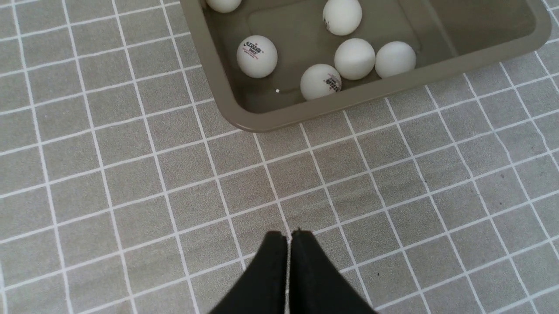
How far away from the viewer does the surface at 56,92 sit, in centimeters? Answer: Somewhere near 38.0 cm.
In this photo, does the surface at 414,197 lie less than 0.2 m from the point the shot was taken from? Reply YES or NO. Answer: NO.
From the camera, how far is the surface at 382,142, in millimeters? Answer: Approximately 398 mm.
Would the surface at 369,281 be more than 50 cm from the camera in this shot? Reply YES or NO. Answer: NO.
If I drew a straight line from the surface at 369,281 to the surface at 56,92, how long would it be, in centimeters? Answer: Just about 34.4 cm.
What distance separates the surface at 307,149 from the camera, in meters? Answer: That's 0.387 m.
